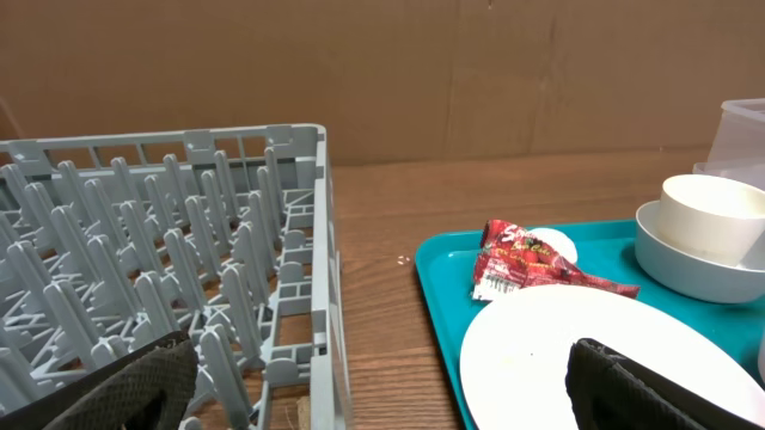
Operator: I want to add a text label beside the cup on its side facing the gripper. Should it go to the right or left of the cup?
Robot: left
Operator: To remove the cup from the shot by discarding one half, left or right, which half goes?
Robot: right
